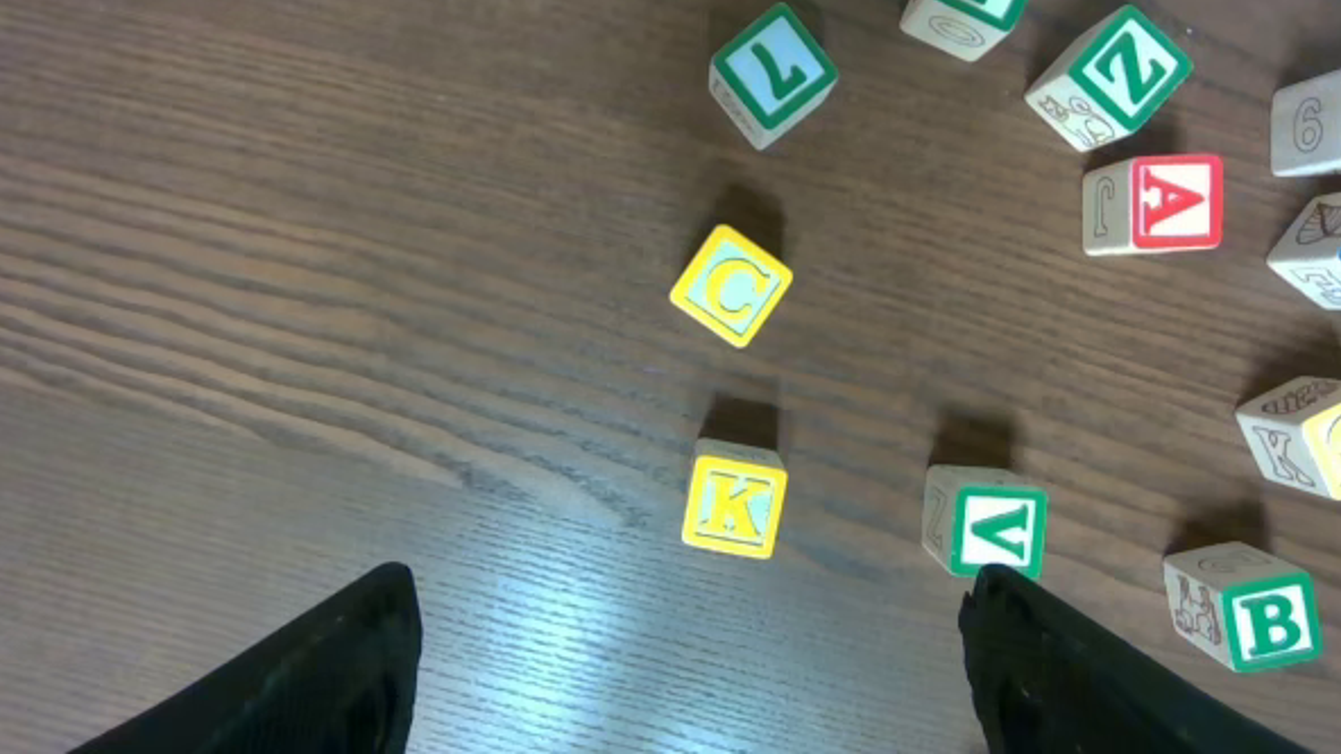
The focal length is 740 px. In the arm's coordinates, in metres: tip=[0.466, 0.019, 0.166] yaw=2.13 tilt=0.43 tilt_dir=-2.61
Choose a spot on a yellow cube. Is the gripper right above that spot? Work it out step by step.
Yellow cube: at (732, 286)
Where the gripper would land: (675, 425)
Gap right in the picture ≈ 0.017 m
Gap up in the picture ≈ 0.050 m
Picture right, in the arm's axes = (cos(yaw), sin(yaw)) = (cos(2.13), sin(2.13)) = (-0.531, 0.848)
Picture up, in the arm's axes = (-sin(yaw), cos(yaw)) = (-0.848, -0.531)
Move = gap right × picture right + gap up × picture up = 0.017 × (-0.531, 0.848) + 0.050 × (-0.848, -0.531) = (-0.051, -0.012) m
Target = tip + move = (0.466, 0.019) + (-0.051, -0.012) = (0.415, 0.007) m
Distance to move = √((-0.051)² + (-0.012)²) = 0.052 m
Lined up (within 0.02 m)? 0.052 ≥ 0.02, so no
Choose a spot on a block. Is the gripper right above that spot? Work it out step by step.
Block: at (1120, 71)
Where the gripper would land: (675, 425)
Gap right in the picture ≈ 0.138 m
Gap up in the picture ≈ 0.118 m
Picture right, in the arm's axes = (cos(yaw), sin(yaw)) = (cos(2.13), sin(2.13)) = (-0.531, 0.848)
Picture up, in the arm's axes = (-sin(yaw), cos(yaw)) = (-0.848, -0.531)
Move = gap right × picture right + gap up × picture up = 0.138 × (-0.531, 0.848) + 0.118 × (-0.848, -0.531) = (-0.173, 0.054) m
Target = tip + move = (0.466, 0.019) + (-0.173, 0.054) = (0.293, 0.073) m
Distance to move = √((-0.173)² + 0.054²) = 0.181 m
Lined up (within 0.02 m)? 0.181 ≥ 0.02, so no
